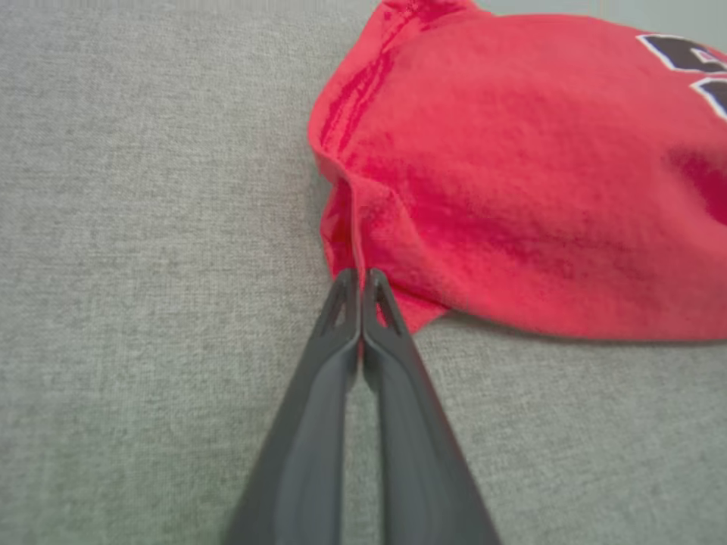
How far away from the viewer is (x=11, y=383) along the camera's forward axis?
0.079 metres

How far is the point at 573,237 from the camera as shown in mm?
115

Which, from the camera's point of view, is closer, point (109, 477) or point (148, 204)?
point (109, 477)

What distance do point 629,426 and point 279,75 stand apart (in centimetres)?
19.0

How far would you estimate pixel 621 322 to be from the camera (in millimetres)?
130

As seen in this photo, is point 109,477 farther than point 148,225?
No

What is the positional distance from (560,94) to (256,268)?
0.367 ft

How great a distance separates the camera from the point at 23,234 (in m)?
0.095

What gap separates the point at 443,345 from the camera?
0.386ft

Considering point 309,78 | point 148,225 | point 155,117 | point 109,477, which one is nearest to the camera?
point 109,477

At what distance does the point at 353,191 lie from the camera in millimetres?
105

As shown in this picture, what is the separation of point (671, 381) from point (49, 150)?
9.00 inches

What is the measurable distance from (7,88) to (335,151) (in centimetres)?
11.9

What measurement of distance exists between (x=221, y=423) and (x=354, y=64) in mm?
135

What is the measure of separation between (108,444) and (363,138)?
0.107 meters

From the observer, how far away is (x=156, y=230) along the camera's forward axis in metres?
0.107

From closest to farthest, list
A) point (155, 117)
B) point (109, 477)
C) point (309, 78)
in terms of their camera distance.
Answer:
point (109, 477)
point (155, 117)
point (309, 78)

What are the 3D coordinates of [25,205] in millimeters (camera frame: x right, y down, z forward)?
(-98, -19, 99)

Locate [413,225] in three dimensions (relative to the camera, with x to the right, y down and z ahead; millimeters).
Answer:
(15, -14, 113)

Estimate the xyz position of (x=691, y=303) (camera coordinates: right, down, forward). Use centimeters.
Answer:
(11.3, 1.1, 13.0)

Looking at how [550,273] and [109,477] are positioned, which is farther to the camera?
[550,273]

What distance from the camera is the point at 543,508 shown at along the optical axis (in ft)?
0.338

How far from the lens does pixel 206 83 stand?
145mm
